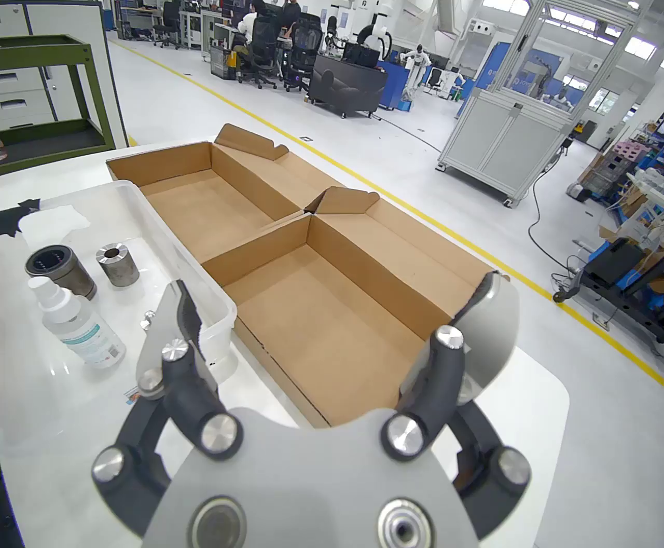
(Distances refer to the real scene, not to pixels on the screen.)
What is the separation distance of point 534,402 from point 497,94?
2.99 metres

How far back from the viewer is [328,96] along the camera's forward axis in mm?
3539

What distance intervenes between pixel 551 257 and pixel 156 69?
5375mm

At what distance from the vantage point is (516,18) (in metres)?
4.97

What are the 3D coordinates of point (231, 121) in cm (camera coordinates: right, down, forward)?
(-97.1, -149.3, 250.1)

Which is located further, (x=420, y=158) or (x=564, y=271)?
(x=420, y=158)

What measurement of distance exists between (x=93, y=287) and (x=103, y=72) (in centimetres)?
190.3

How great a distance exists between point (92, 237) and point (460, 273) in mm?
667

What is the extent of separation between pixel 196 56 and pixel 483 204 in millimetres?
5931

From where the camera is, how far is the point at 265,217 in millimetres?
517

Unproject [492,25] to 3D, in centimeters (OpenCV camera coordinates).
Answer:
(396.0, -568.1, 521.7)

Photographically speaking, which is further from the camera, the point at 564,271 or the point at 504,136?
the point at 504,136

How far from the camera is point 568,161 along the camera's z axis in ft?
15.88

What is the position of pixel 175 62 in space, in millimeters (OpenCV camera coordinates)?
(-2516, -3431, 3907)

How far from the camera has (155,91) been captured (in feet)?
8.89

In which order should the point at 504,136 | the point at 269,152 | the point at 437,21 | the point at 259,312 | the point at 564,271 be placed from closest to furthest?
the point at 259,312, the point at 269,152, the point at 564,271, the point at 504,136, the point at 437,21

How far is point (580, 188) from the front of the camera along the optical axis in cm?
331.5

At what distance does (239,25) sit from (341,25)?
1.53 meters

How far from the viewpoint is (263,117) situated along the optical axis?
2.81 meters

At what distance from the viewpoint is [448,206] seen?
221.2cm

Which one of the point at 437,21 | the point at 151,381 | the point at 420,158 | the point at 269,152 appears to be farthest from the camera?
the point at 437,21

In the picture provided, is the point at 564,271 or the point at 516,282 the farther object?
the point at 564,271

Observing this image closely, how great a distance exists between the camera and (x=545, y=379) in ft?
1.29
